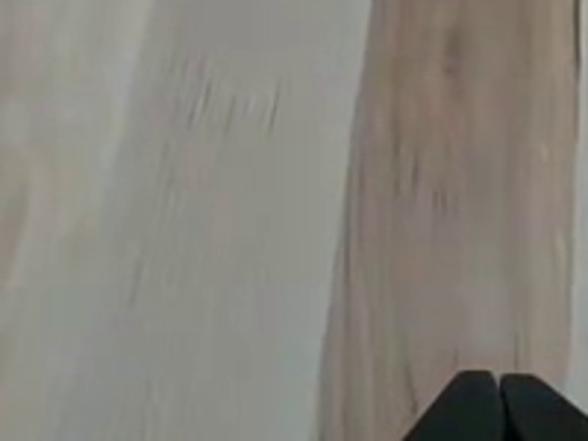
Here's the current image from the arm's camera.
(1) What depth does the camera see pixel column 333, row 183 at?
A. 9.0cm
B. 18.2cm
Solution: B
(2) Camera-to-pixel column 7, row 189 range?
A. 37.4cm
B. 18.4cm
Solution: B
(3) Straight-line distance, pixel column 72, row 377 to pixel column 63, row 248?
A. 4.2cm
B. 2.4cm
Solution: B
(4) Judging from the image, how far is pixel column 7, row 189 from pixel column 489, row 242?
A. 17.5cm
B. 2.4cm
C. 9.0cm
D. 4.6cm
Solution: C
